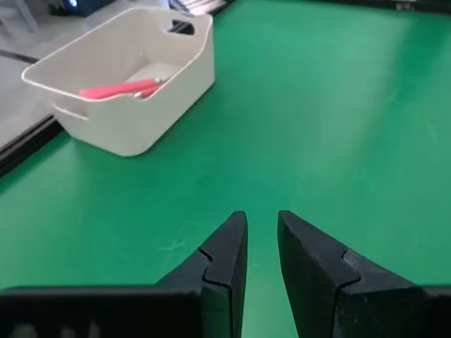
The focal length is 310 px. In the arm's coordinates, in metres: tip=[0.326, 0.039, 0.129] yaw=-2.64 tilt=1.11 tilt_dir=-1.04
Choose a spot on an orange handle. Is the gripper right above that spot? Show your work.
Orange handle: pixel (102, 92)
Going straight down, the gripper lands at: (262, 336)
Error right in the picture ≈ -0.142 m
Error up in the picture ≈ 0.195 m
Picture right, in the arm's axes = (cos(yaw), sin(yaw)) = (cos(-2.64), sin(-2.64)) = (-0.877, -0.481)
Picture up, in the arm's axes = (-sin(yaw), cos(yaw)) = (0.481, -0.877)
Move = error right * picture right + error up * picture up = -0.142 * (-0.877, -0.481) + 0.195 * (0.481, -0.877) = (0.218, -0.103) m
Target = tip + move = (0.326, 0.039) + (0.218, -0.103) = (0.544, -0.064) m
Length of the move = sqrt(0.218^2 + (-0.103)^2) = 0.241 m
Lined up (within 0.02 m)? 0.241 >= 0.02, so no
